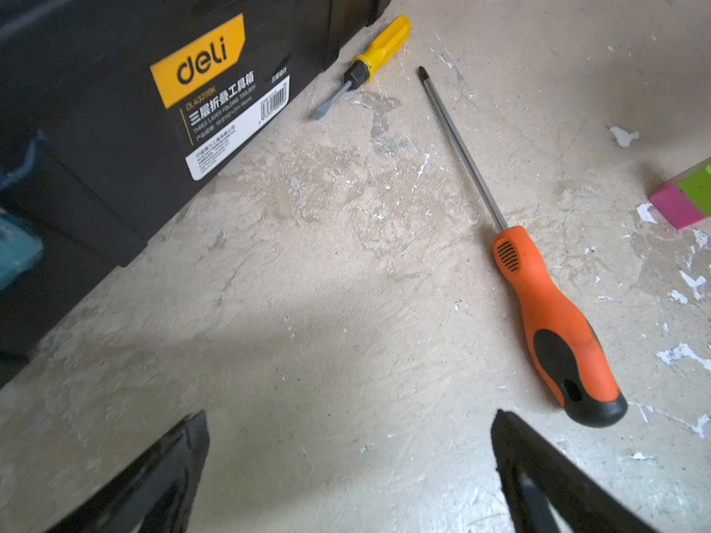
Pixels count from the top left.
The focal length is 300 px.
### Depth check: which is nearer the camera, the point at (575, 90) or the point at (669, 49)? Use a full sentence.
In this photo, of the point at (575, 90) and the point at (669, 49), the one closer to the camera is the point at (575, 90).

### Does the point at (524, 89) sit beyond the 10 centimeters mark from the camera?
yep

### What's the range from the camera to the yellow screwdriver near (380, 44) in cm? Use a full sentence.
Measured from the camera, the yellow screwdriver near (380, 44) is 22.7 centimeters away.

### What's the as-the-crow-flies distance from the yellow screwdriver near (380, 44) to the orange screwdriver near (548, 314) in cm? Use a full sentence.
Taking depth into account, the yellow screwdriver near (380, 44) and the orange screwdriver near (548, 314) are 21.4 centimeters apart.

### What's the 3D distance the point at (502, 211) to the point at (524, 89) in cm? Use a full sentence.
The Euclidean distance from the point at (502, 211) to the point at (524, 89) measures 12.6 centimeters.

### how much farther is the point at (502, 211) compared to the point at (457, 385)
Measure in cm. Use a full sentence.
Seen from the camera, the point at (502, 211) lies further off than the point at (457, 385) by about 4.4 centimeters.

